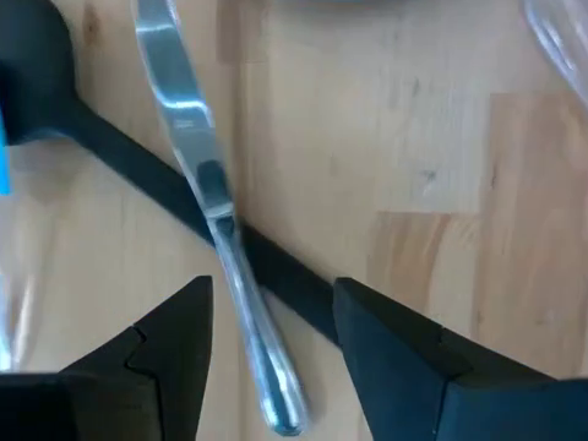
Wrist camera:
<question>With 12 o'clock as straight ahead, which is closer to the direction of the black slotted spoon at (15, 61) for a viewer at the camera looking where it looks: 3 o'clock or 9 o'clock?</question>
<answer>9 o'clock.</answer>
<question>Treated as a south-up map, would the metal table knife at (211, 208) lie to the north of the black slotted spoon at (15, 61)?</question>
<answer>Yes.</answer>
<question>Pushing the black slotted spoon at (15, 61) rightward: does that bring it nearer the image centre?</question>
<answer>Yes.</answer>
